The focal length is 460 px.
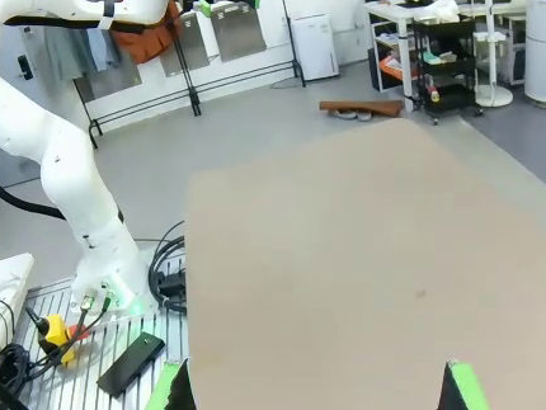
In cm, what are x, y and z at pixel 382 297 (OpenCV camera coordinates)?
(16.2, 13.6, 66.0)

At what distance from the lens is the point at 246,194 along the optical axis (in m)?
0.998

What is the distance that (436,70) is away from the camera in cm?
288.3

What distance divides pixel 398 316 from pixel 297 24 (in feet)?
12.223

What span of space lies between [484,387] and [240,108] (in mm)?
3697

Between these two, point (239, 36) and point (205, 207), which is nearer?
point (205, 207)

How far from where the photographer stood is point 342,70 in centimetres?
431.4

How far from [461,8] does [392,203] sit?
109.77 inches

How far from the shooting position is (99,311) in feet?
3.120

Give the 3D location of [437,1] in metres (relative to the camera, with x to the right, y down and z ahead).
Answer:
(1.118, -1.434, 2.865)

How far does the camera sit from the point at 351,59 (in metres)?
4.363

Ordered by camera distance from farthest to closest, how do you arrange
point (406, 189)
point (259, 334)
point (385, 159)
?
1. point (385, 159)
2. point (406, 189)
3. point (259, 334)

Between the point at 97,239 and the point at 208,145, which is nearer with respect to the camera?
the point at 97,239

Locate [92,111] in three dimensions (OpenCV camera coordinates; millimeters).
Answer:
(-1762, -937, 4225)

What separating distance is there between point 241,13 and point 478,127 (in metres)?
2.353

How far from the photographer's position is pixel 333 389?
1.793 ft

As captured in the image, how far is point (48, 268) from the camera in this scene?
2550 millimetres

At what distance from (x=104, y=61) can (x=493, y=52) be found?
324.0 centimetres

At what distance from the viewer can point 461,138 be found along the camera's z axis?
279.1 cm

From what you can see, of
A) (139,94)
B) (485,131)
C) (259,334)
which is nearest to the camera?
(259,334)

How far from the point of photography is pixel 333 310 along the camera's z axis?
2.175 feet

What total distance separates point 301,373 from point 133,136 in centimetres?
380.1

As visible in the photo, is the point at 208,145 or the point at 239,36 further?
the point at 239,36
